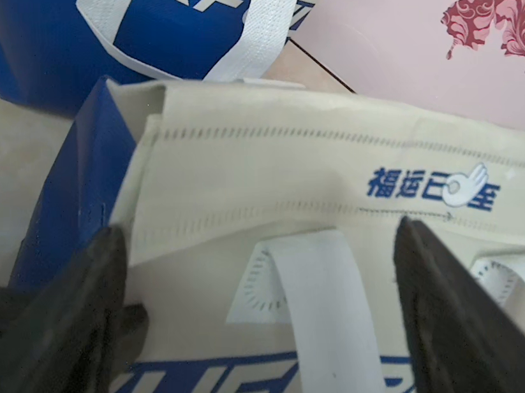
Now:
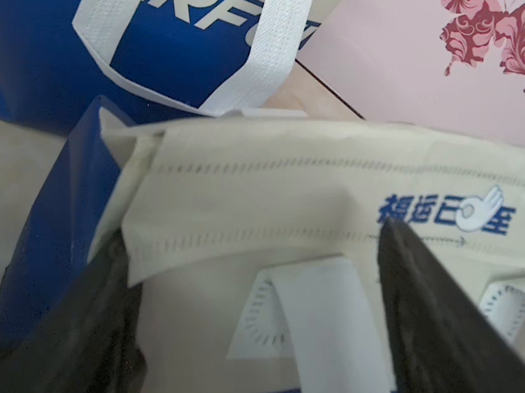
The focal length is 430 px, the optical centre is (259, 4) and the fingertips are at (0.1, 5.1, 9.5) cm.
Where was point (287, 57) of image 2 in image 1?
[279, 34]
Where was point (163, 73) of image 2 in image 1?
[164, 52]
